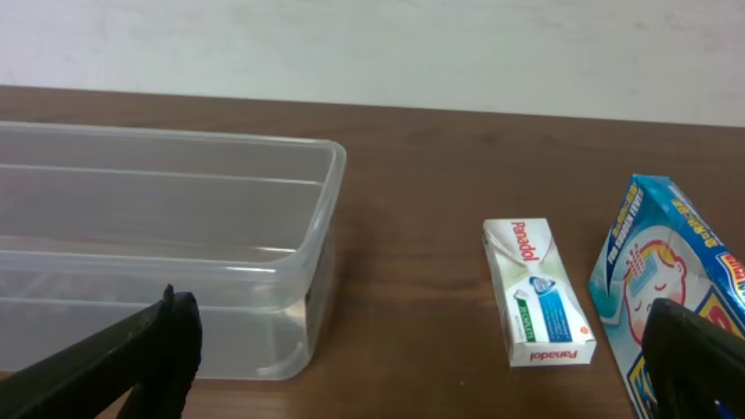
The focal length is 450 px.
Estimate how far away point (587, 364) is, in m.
0.285
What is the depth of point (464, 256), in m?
0.366
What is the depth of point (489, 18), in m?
0.556
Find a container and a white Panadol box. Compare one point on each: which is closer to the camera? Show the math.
Container: pixel (128, 210), depth ≈ 33.8 cm
White Panadol box: pixel (550, 338), depth ≈ 27.0 cm
Compare the depths: 27.0 < 33.8
Closer to the camera: white Panadol box
